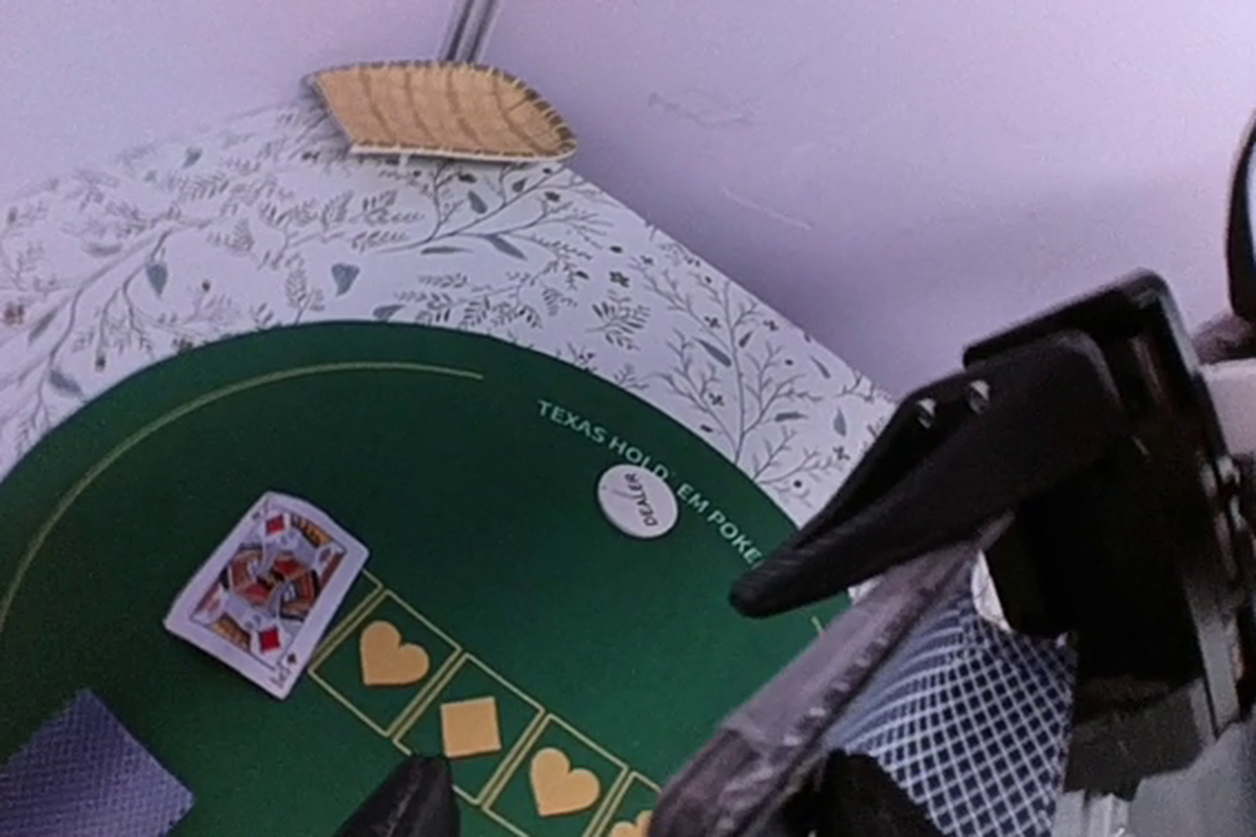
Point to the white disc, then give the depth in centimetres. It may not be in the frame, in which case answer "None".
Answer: (638, 504), 41.5 centimetres
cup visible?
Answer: nope
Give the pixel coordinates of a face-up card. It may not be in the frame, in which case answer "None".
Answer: (268, 591)
